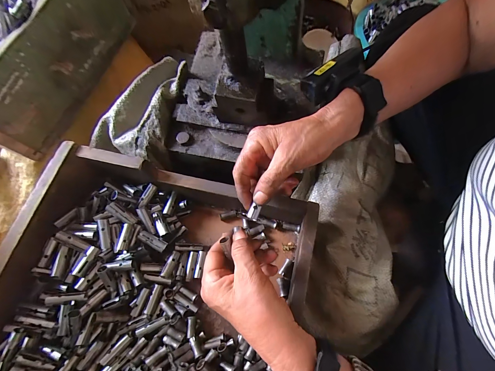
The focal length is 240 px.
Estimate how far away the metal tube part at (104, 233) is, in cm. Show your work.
Endpoints: (102, 218), (106, 251)
Physical size ~ 4.2 cm
Apparent size = sqrt((106 - 102)**2 + (251 - 218)**2) = 33 px
Distance = focal length * physical size / apparent size = 240 * 4.2 / 33 = 30.5 cm
